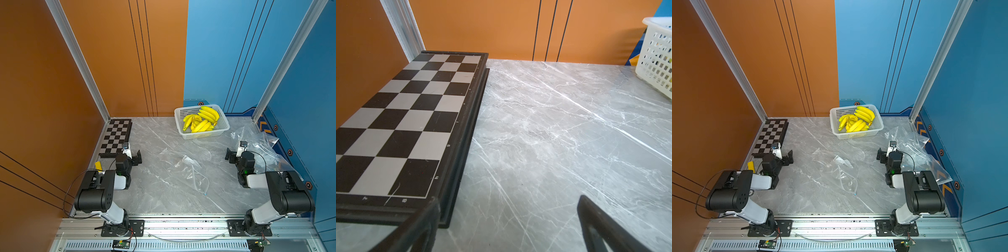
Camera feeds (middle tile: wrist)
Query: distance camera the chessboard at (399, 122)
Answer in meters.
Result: 0.191m
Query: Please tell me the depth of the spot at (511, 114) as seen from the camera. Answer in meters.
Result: 0.254m
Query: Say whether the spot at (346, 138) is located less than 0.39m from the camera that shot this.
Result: yes
